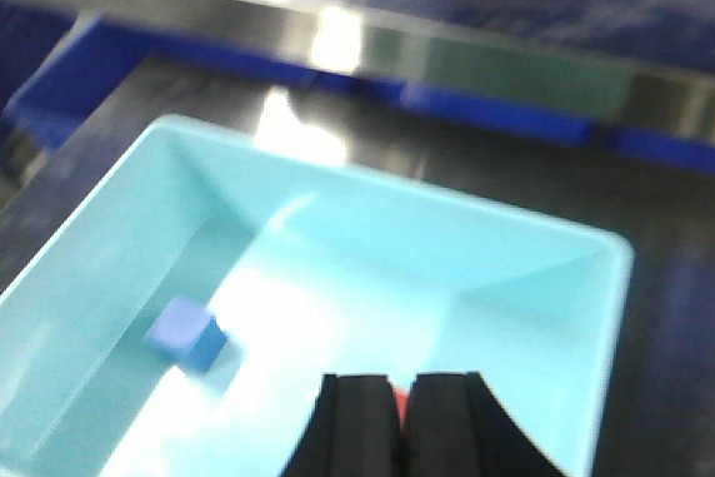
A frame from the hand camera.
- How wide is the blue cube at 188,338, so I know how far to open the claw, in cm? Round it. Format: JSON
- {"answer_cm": 5}
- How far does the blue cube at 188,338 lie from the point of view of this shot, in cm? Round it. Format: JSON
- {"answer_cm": 39}
